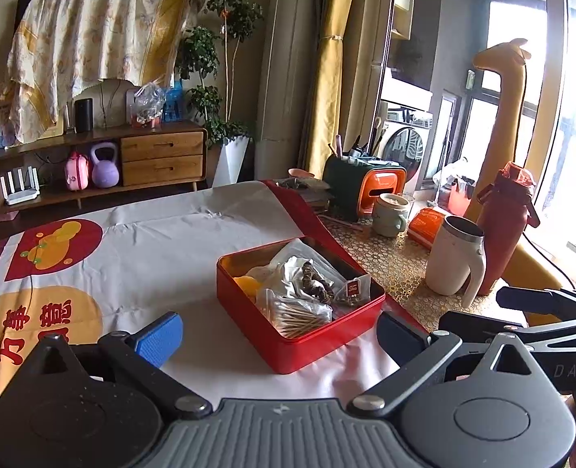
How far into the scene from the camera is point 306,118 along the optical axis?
1.730 metres

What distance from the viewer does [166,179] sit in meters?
1.623

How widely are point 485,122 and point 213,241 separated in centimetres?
287.4

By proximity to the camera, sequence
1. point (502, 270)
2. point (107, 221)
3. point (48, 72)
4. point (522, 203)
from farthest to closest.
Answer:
1. point (48, 72)
2. point (107, 221)
3. point (502, 270)
4. point (522, 203)

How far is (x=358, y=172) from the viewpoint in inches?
25.75

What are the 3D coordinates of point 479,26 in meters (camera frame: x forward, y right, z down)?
(1.954, 1.858, -2.008)

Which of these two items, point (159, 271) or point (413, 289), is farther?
point (413, 289)

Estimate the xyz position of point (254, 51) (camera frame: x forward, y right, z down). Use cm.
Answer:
(165.5, -20.3, -115.1)

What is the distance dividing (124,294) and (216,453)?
42.3 cm

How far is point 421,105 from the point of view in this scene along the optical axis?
198.5cm

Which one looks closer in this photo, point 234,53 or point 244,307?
point 244,307

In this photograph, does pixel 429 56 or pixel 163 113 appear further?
pixel 429 56

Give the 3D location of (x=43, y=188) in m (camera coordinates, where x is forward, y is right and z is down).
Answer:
(1.372, -1.466, -0.287)

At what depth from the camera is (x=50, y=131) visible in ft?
4.219

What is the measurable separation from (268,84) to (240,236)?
4.732 ft

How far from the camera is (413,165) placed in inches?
83.96

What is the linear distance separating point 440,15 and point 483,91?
0.882 meters

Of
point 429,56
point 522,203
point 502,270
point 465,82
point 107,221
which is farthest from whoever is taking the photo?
point 465,82

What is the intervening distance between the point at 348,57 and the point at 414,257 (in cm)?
144.7

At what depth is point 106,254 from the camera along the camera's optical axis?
0.472 meters

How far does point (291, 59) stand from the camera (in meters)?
1.571

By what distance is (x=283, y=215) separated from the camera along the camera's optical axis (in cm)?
62.6

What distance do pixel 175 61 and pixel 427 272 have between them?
1.680 metres
